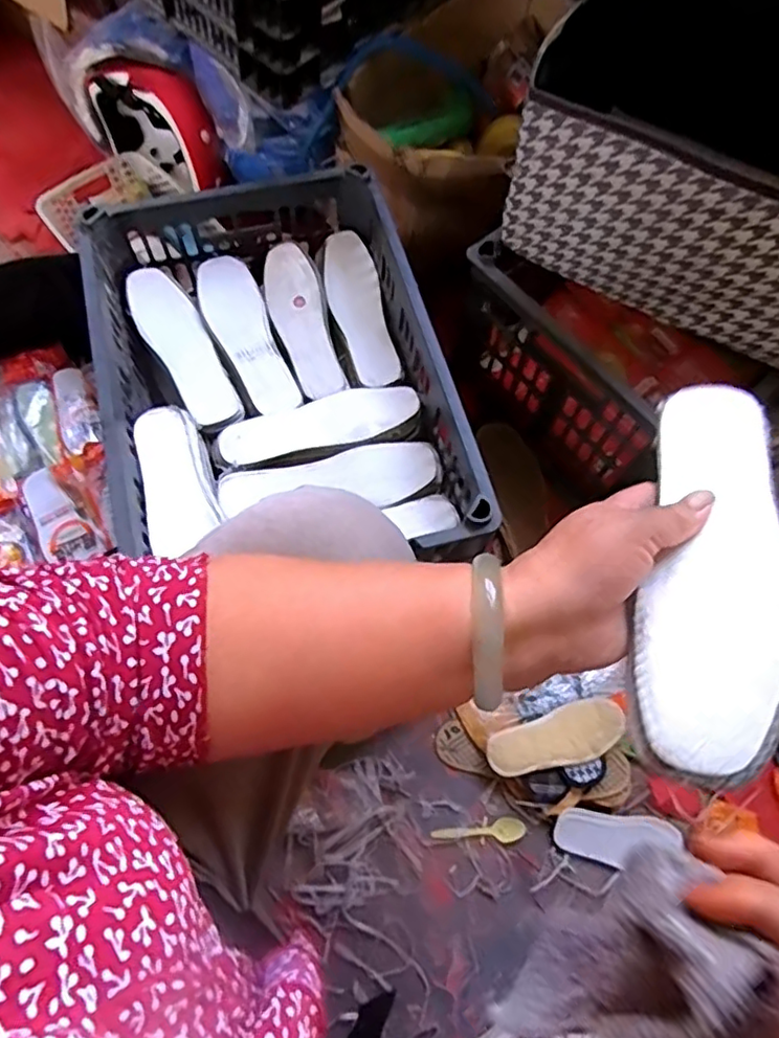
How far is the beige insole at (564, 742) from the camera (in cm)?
73.8
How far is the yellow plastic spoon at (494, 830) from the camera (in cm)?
72.9
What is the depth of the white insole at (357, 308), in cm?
78.7
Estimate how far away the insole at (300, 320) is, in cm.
77.7
